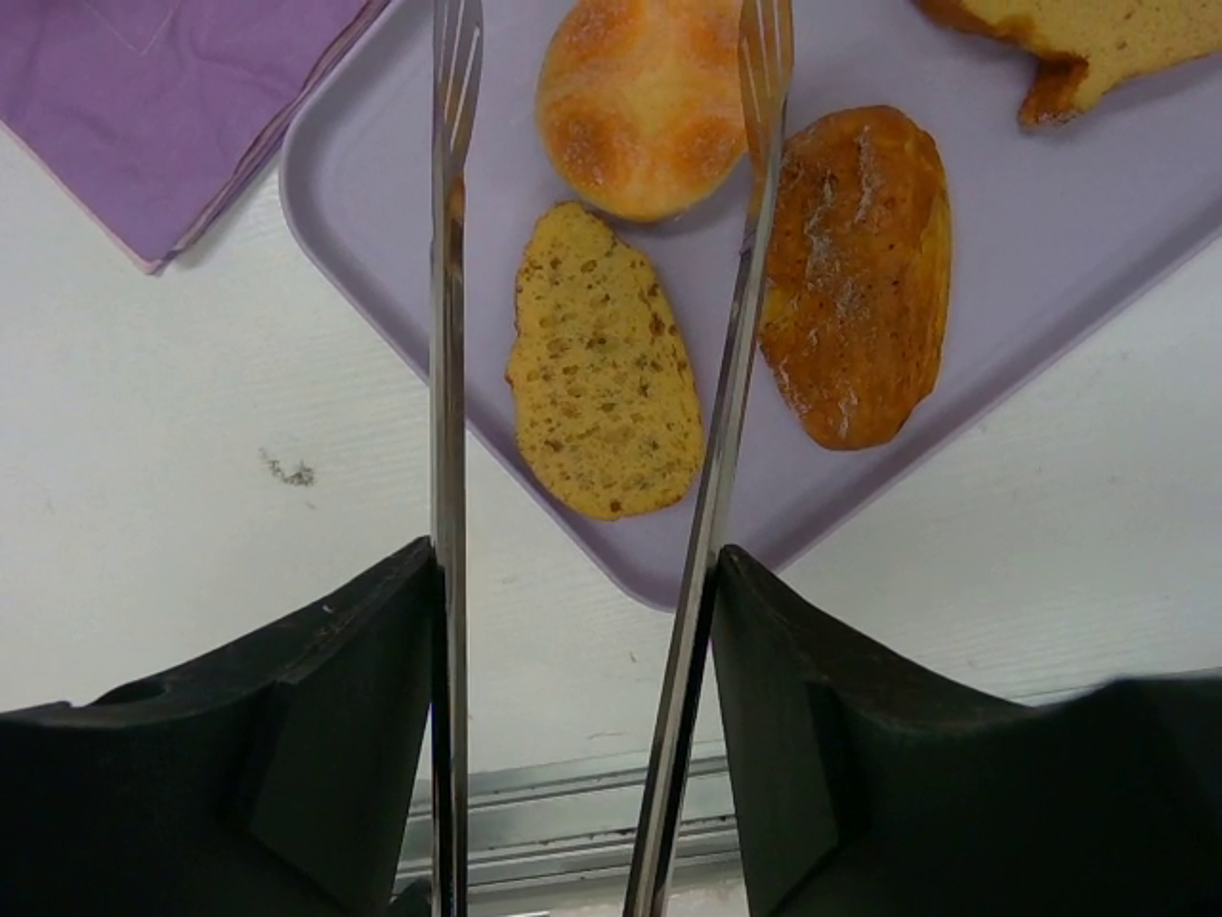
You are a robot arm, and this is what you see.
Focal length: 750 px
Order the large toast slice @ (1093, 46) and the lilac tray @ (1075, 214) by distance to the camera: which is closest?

the large toast slice

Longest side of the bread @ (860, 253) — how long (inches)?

4.1 in

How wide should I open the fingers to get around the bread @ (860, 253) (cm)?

5.4 cm

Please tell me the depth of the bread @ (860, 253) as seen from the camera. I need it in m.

0.213 m

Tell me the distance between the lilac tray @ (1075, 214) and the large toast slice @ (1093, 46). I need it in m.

0.050 m

